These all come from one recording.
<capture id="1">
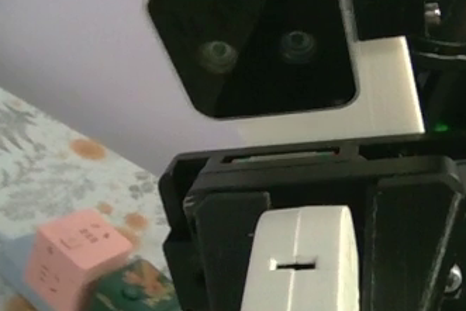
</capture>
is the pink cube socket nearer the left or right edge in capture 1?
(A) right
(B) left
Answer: B
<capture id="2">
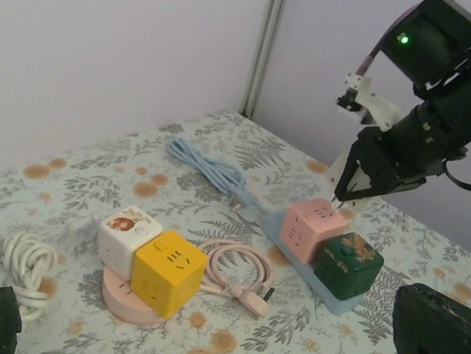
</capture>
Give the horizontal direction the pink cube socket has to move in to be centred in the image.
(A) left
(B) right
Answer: A
